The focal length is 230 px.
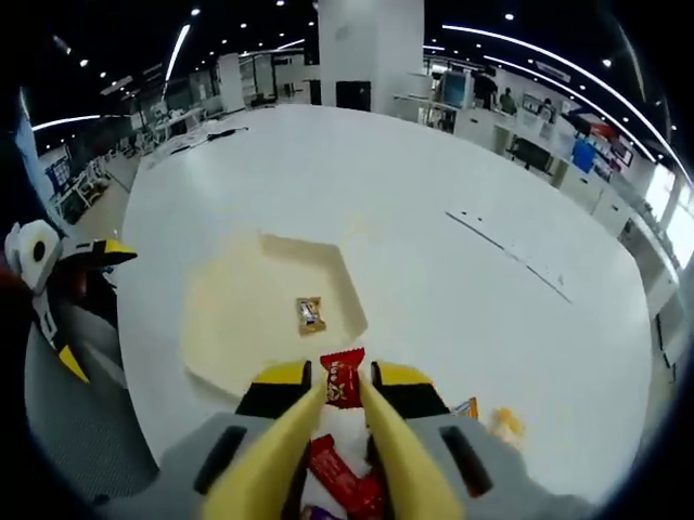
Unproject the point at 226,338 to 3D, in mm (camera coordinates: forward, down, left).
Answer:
(225, 87, 133)

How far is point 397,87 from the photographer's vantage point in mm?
2186

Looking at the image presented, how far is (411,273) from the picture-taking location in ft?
0.954

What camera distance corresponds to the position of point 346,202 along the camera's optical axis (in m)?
0.406

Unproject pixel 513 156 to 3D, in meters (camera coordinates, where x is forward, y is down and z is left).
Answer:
(2.164, -1.409, -2.262)

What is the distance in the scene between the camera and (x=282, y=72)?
417.4 centimetres

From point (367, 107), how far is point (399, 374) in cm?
289.1

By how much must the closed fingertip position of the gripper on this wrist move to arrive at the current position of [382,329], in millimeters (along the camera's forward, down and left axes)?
(111, 18, -31)

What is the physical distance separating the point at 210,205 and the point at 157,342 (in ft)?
1.024

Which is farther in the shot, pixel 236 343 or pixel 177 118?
pixel 177 118

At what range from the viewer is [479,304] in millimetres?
253

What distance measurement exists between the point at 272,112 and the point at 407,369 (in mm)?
1559

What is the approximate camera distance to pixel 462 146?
0.687 meters

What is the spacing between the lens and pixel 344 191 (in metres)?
0.432

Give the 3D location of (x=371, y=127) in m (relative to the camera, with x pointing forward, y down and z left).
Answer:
(0.784, -0.533, -0.111)

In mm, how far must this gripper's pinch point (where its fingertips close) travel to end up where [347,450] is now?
116

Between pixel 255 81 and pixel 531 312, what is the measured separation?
23.246 feet

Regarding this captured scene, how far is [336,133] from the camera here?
2.358ft

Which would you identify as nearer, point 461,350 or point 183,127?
point 461,350

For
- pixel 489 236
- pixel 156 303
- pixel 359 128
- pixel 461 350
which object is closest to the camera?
pixel 461 350

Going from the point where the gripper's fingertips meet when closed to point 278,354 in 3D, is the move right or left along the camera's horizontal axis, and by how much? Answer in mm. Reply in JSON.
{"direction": "left", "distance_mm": 78}

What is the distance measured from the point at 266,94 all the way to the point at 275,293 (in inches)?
266.38

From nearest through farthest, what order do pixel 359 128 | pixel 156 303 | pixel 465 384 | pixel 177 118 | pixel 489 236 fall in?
pixel 465 384
pixel 156 303
pixel 489 236
pixel 359 128
pixel 177 118

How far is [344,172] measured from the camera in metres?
0.490

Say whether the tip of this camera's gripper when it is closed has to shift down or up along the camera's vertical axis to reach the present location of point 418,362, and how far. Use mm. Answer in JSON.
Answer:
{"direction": "down", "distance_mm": 48}

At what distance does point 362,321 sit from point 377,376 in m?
0.122

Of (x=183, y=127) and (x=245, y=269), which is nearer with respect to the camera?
(x=245, y=269)
